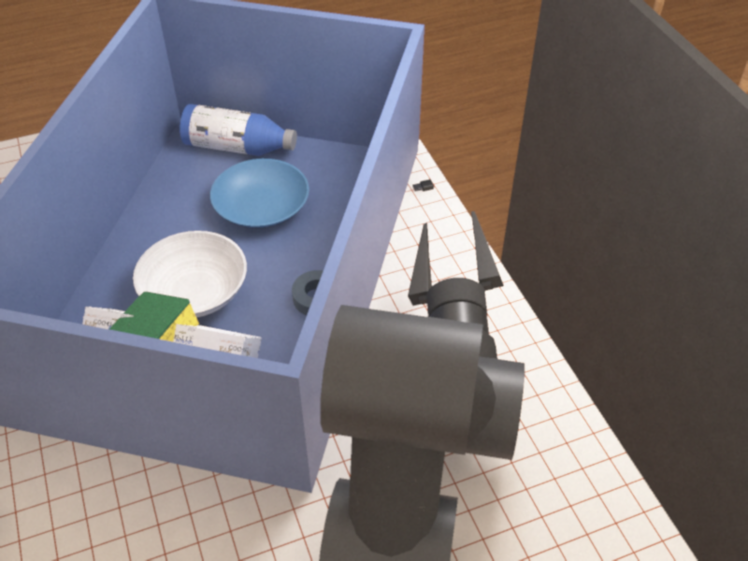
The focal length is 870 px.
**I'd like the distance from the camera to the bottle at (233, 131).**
1.29 m

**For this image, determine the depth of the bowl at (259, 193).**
1.27 m

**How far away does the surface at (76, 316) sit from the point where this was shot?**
1.13 m

